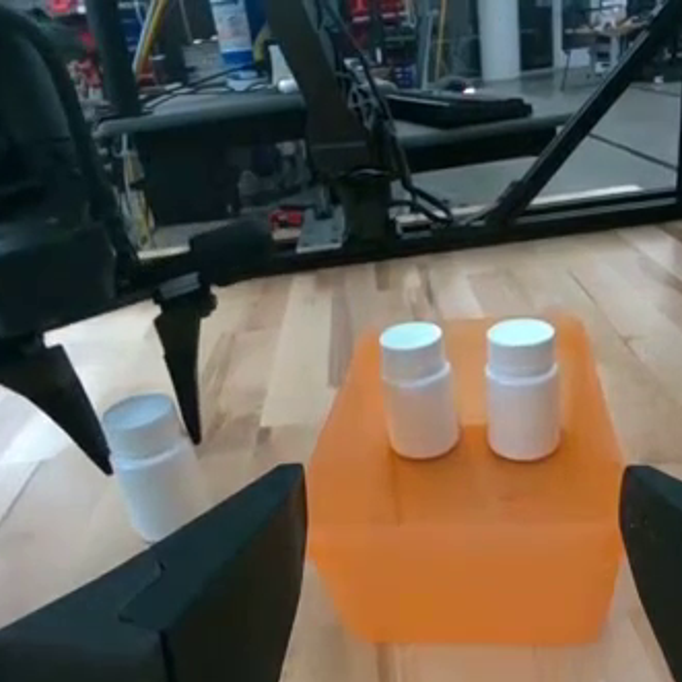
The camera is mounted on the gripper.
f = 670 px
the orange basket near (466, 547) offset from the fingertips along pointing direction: 110 millimeters
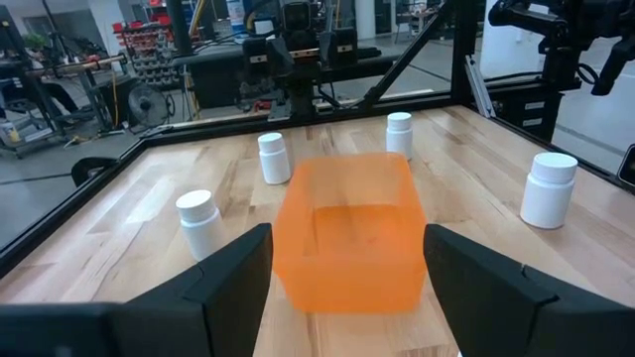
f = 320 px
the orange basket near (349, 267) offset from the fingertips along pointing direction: 111 millimeters
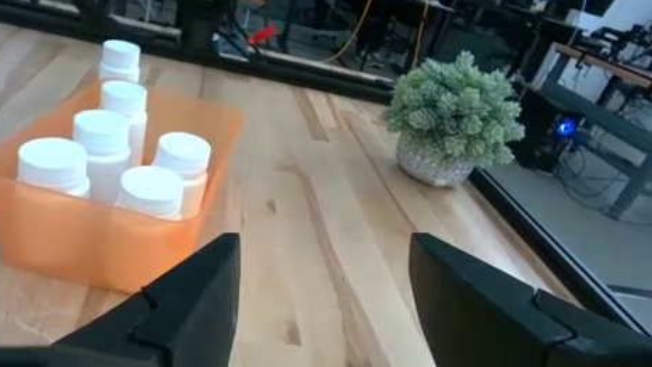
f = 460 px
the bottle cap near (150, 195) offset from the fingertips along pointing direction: 151 millimeters
